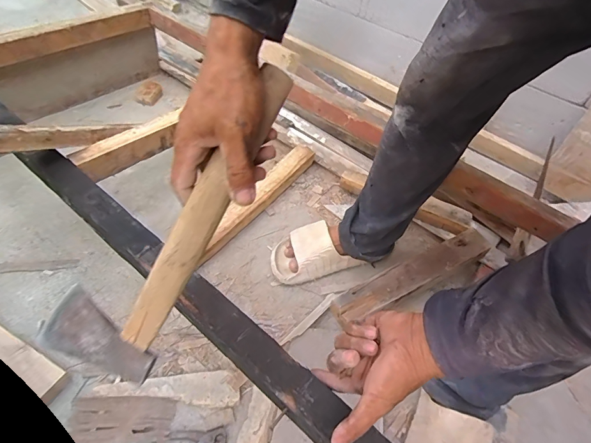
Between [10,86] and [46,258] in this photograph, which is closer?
[46,258]

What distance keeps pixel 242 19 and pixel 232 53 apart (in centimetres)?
2.7

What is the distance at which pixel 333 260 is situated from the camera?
0.827m

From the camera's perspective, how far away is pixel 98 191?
1.986 feet

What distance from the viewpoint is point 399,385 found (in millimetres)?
353

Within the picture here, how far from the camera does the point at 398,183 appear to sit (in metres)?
0.685

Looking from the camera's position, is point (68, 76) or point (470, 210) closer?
point (470, 210)

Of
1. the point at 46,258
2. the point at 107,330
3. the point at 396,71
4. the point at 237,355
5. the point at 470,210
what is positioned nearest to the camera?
the point at 107,330

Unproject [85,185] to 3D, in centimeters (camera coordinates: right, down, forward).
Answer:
(-34.5, -6.0, 61.0)

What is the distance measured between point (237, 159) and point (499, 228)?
869 millimetres

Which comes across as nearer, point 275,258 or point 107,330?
point 107,330

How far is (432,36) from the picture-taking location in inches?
19.41

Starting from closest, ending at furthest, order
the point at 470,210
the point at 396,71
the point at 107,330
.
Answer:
the point at 107,330, the point at 470,210, the point at 396,71

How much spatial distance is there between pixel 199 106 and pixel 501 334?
309 mm

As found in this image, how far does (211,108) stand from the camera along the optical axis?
1.003 feet

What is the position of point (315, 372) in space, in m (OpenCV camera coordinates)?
(0.026, 0.189, 0.463)

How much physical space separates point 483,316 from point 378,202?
435 millimetres

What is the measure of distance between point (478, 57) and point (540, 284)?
1.062ft

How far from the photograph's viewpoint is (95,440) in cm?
59.0

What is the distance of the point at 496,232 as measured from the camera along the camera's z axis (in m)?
0.964

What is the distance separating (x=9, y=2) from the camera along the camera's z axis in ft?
5.746

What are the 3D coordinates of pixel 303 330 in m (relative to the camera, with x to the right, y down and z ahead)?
(0.017, 0.218, 0.742)

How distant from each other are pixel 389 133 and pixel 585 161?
72.0 centimetres
